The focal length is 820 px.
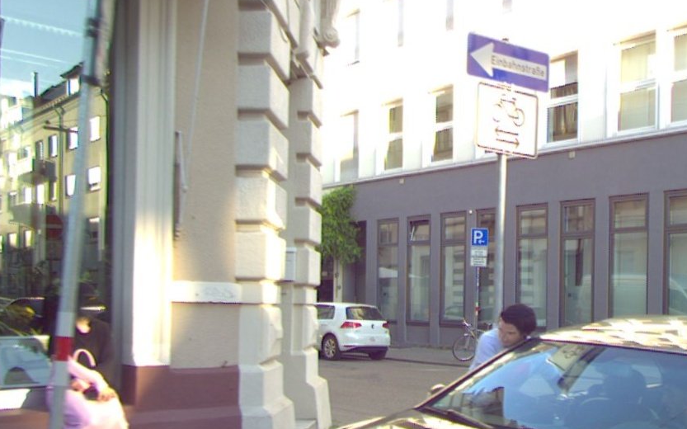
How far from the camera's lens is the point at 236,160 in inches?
249

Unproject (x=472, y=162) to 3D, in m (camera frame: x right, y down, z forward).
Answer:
(3.65, -1.39, 23.19)

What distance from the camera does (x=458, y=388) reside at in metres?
3.93

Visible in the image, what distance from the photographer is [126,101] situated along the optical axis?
606 centimetres

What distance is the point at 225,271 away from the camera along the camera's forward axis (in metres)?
6.21

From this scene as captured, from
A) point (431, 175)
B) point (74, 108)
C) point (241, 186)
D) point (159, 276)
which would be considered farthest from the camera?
point (431, 175)

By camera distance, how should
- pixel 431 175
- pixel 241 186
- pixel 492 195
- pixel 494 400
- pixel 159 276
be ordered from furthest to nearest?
1. pixel 431 175
2. pixel 492 195
3. pixel 241 186
4. pixel 159 276
5. pixel 494 400

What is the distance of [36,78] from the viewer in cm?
610

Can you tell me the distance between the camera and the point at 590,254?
20523 millimetres

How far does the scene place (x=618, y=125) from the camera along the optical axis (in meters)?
19.7

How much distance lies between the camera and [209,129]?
619 centimetres

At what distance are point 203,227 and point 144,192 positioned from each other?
0.49 m

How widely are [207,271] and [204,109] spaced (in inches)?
44.9

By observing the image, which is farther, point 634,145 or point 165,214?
point 634,145

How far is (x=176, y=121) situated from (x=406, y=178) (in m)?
19.6

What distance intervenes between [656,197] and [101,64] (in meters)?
17.1

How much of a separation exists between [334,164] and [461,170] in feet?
20.0

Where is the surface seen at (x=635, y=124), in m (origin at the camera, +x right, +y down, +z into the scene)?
(6.90, -2.02, 19.35)

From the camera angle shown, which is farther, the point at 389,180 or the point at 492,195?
the point at 389,180

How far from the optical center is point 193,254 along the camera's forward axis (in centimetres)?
604

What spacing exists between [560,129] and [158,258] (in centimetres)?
2194

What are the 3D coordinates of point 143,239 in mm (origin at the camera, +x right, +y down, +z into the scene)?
(-1414, 180, 5881)

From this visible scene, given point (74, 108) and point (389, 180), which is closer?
point (74, 108)
